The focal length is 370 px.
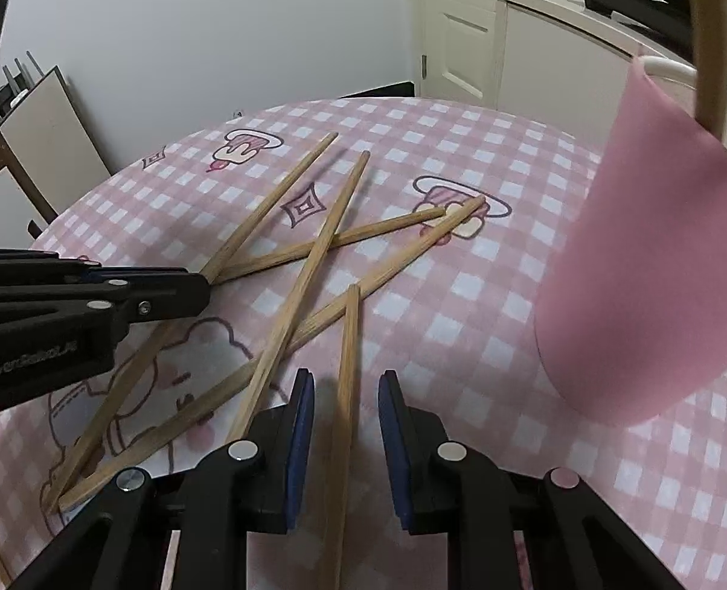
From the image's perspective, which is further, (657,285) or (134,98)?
(134,98)

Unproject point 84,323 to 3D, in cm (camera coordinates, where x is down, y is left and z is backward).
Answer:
(0.7, 6.8, -7.3)

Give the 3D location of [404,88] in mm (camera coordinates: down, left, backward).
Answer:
(-946, -201, -1523)

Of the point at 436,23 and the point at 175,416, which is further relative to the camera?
the point at 436,23

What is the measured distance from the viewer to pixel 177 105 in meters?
1.19

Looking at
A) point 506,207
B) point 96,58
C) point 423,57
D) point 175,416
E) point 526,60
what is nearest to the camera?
point 175,416

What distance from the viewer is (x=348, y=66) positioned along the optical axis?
1.36m

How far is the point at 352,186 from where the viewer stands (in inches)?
7.54

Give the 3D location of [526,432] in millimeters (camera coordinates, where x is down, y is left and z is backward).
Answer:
(50, -60, -121)

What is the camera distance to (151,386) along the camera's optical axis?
0.14 m

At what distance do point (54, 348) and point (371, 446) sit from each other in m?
0.10

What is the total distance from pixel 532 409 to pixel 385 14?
1613mm

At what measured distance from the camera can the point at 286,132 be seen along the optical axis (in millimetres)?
243

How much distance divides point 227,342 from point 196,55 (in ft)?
4.58

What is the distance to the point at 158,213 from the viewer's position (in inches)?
8.12

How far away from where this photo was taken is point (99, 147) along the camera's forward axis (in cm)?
113.2

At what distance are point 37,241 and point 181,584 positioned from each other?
0.983 ft

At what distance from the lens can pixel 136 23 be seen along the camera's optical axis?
0.86m

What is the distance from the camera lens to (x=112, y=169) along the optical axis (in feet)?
4.05

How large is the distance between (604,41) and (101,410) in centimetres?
49.0

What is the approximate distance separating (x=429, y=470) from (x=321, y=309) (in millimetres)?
93

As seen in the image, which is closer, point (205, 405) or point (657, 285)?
point (657, 285)

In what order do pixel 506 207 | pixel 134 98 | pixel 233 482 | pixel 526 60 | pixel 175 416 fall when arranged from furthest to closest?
pixel 134 98
pixel 526 60
pixel 506 207
pixel 175 416
pixel 233 482
